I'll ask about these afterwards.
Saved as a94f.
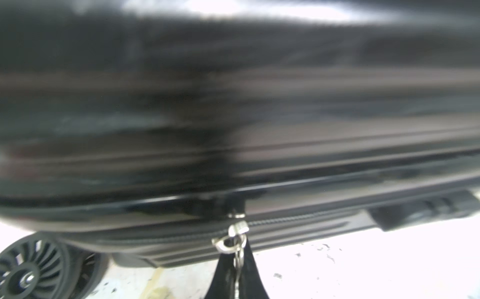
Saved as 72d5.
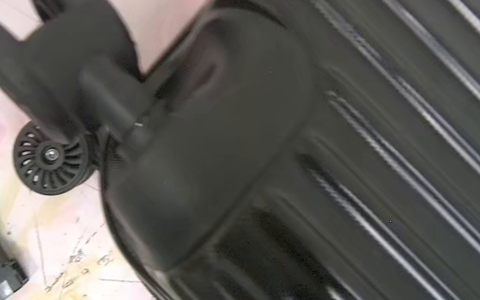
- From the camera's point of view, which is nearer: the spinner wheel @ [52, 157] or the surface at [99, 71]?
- the surface at [99, 71]
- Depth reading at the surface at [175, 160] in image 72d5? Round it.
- 10cm
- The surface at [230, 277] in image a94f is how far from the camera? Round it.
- 6cm
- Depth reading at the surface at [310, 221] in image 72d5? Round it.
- 10cm
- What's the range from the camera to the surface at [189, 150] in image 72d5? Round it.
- 10cm
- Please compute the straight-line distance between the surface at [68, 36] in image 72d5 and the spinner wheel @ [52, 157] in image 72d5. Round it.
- 18cm
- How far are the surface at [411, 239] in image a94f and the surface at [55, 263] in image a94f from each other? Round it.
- 32cm
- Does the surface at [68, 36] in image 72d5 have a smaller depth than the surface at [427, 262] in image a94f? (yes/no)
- yes
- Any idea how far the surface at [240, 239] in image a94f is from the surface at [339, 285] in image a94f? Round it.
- 14cm
